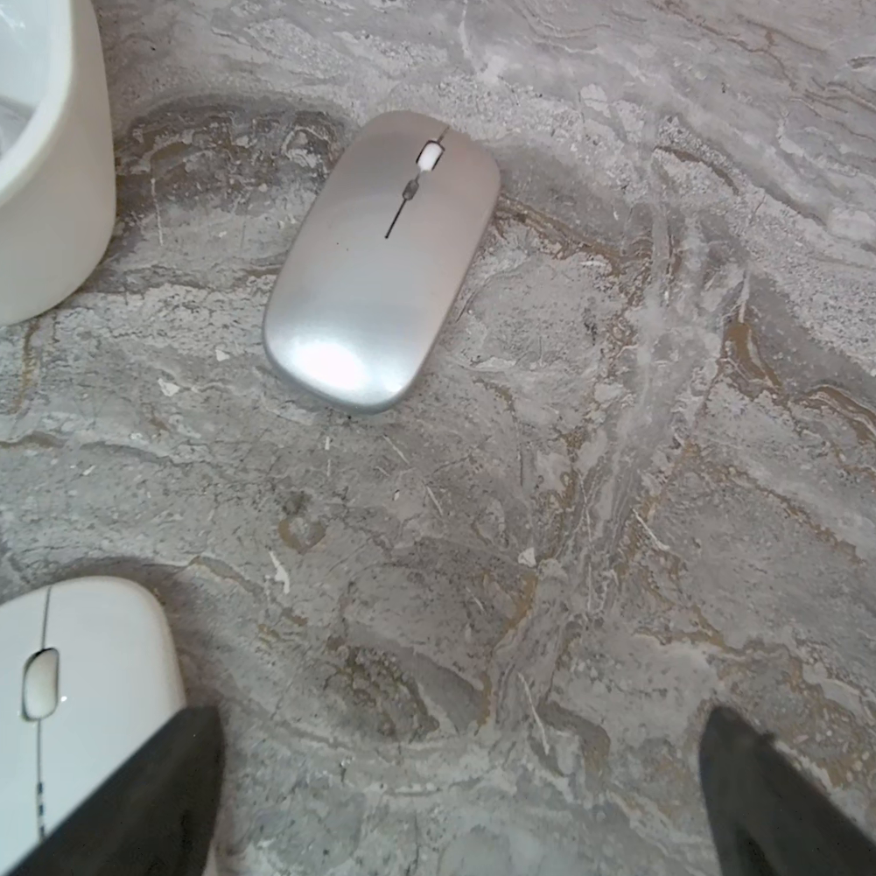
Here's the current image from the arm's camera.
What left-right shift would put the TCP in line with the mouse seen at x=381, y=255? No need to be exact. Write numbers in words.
Left one inch
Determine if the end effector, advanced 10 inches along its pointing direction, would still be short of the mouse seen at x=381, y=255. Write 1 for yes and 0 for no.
0
